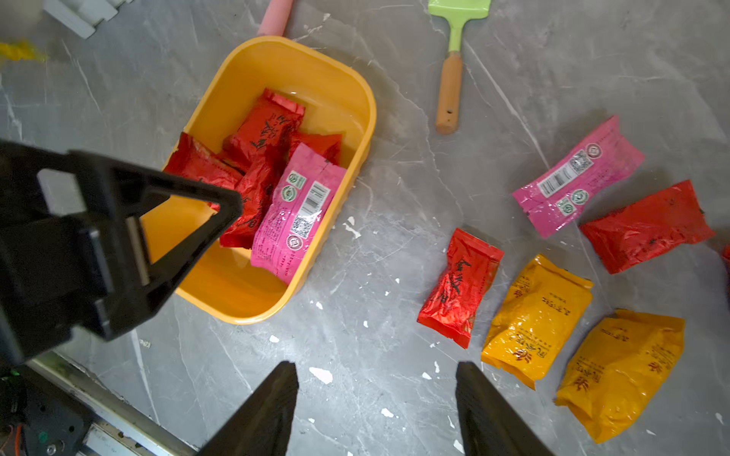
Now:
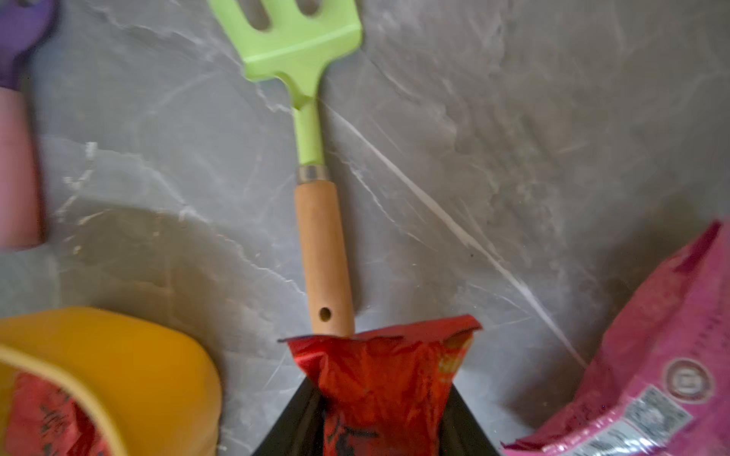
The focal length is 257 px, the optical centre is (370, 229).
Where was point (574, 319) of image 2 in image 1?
[552, 157]
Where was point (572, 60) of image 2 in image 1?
[573, 54]
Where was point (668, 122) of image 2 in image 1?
[605, 88]
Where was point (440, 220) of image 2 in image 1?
[503, 100]
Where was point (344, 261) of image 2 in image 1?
[460, 97]
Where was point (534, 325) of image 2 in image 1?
[535, 156]
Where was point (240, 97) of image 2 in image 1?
[419, 20]
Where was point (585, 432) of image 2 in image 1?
[553, 168]
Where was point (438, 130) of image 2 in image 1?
[511, 63]
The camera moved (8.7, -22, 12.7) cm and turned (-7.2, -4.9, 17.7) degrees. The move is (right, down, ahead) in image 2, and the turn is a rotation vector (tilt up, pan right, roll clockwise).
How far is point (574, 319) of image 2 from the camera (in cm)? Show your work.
Match in image 1: (552, 157)
Lens distortion: small
Without the rotation = (552, 157) rotated by (7.2, 4.9, -17.7) degrees = (559, 51)
Disparity in y = 51 - 319 = -268 px
Pixels from centre = 51 - 229 = -178 px
Depth = (focal length * move down - pixels from centre * move ahead) / disparity = (257 * (-22) - (-178) * 12.7) / (-268) = (-5654 - (-2260.6)) / (-268) = -3393.4 / (-268) = 12.7 cm
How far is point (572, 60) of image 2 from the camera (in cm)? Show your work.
Match in image 1: (573, 54)
Lens distortion: small, but non-square pixels can throw off triangulation
Depth by eye ≈ 13.3 cm
